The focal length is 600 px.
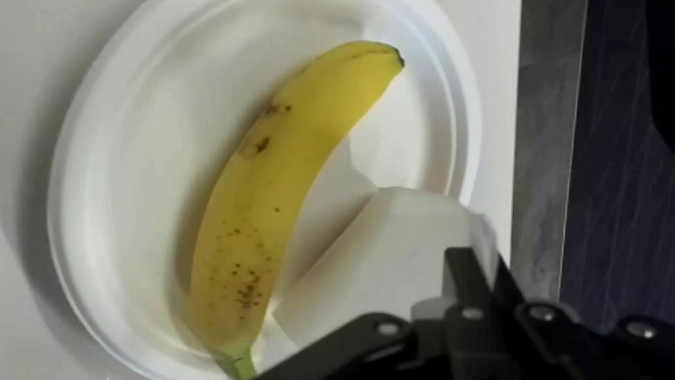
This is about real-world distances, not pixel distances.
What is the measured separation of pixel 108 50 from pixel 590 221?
78.72 inches

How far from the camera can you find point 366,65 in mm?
275

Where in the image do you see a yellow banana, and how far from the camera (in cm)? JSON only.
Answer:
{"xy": [267, 188], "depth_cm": 26.3}

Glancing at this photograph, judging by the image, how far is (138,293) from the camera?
0.908 feet

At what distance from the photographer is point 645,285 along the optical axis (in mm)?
2333

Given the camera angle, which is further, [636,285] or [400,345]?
[636,285]

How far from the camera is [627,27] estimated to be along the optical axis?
1.76 m

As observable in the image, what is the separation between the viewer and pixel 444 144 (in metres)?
0.34

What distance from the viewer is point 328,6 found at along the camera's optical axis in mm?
279

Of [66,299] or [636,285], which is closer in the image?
[66,299]

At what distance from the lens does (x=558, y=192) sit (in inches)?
72.88

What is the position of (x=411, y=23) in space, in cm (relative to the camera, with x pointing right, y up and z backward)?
(3.6, 8.0, -29.5)

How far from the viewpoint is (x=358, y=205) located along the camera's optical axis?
332mm

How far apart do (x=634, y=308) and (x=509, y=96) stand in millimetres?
2327

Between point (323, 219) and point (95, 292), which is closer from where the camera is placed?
point (95, 292)

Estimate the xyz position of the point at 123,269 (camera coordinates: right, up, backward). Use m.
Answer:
(-0.094, -0.036, -0.268)

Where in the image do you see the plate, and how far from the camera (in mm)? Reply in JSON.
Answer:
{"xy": [66, 205], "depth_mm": 237}

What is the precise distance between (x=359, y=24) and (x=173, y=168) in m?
0.11

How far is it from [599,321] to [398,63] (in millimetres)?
2261
